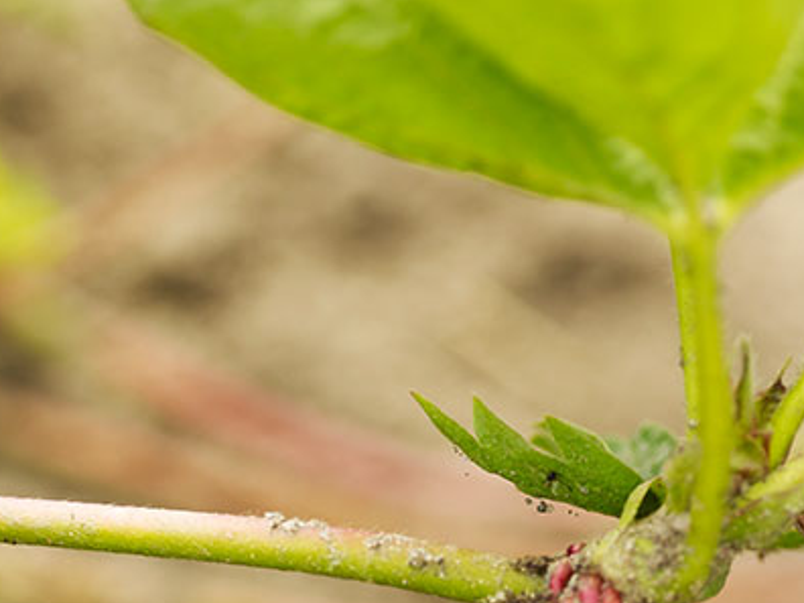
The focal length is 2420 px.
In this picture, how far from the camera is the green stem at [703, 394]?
0.167 m
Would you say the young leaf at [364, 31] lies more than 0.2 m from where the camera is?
nope
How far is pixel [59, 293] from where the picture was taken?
0.380 m
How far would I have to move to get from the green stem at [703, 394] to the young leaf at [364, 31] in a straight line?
0.034 m
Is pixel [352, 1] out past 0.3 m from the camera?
nope
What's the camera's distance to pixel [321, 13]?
0.149 m
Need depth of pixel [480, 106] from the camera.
0.151 m
